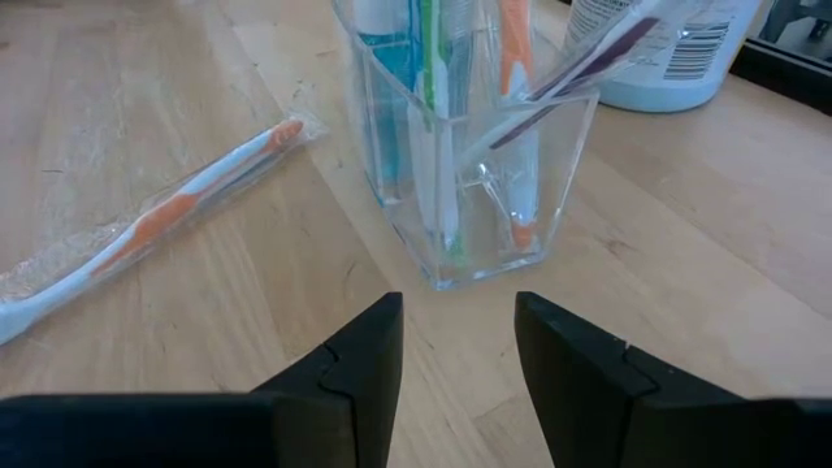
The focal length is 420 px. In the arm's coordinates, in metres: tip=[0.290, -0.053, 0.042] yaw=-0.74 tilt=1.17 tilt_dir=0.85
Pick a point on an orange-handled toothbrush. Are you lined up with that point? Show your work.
Orange-handled toothbrush: at (164, 221)
Where the gripper would land if lowered vertically: (457, 395)
Error right in the picture ≈ -0.130 m
Error up in the picture ≈ 0.077 m
Picture right, in the arm's axes = (cos(yaw), sin(yaw)) = (cos(-0.74), sin(-0.74)) = (0.738, -0.674)
Picture up, in the arm's axes = (-sin(yaw), cos(yaw)) = (0.674, 0.738)
Move = error right × picture right + error up × picture up = -0.130 × (0.738, -0.674) + 0.077 × (0.674, 0.738) = (-0.044, 0.144) m
Goal = tip + move = (0.290, -0.053) + (-0.044, 0.144) = (0.246, 0.091) m
Distance to move = √((-0.044)² + 0.144²) = 0.151 m
Lined up (within 0.02 m)? 0.151 ≥ 0.02, so no
